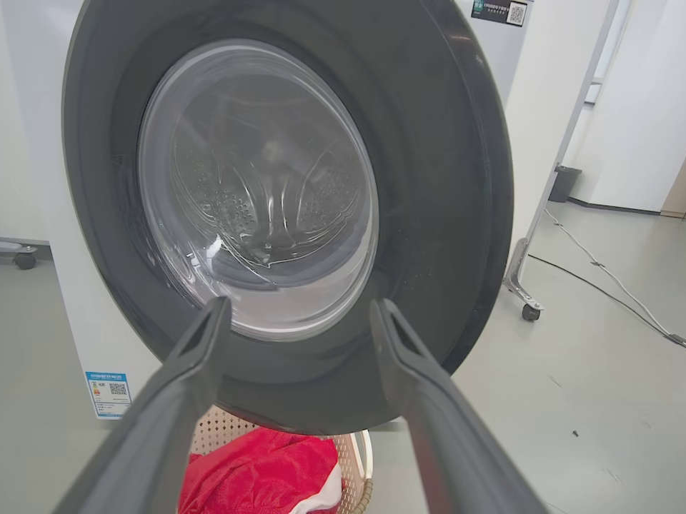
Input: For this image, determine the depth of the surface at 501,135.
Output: 203 millimeters
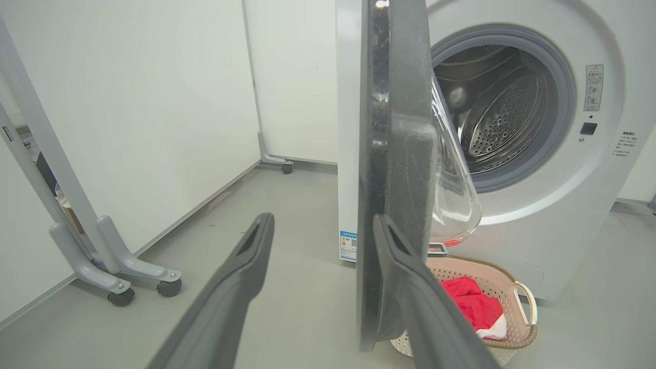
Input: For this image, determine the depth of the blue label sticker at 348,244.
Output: 711 millimeters
